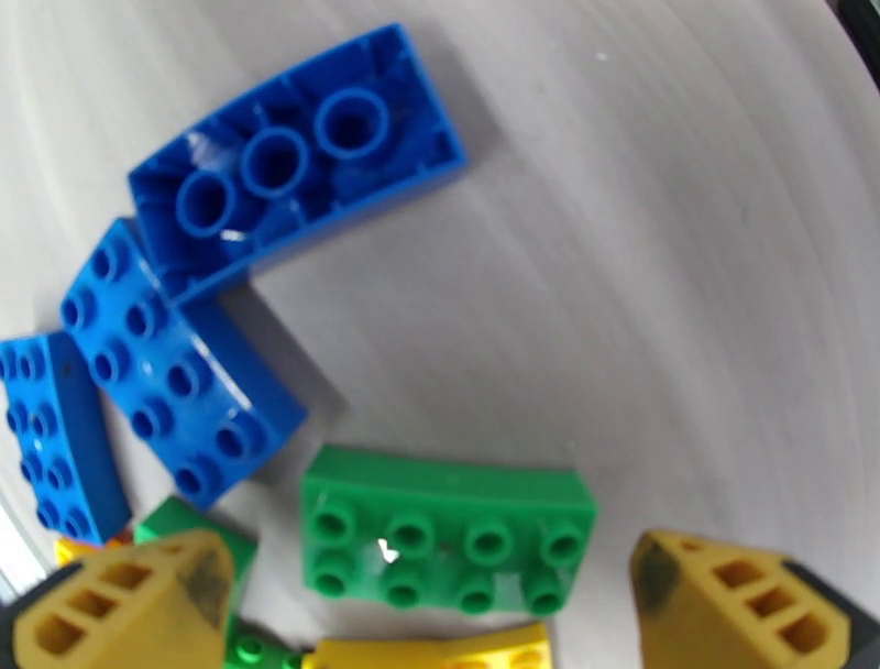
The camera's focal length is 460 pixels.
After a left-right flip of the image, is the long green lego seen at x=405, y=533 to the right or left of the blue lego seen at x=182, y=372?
Left
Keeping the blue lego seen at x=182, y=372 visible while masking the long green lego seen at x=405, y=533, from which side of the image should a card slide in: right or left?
Right
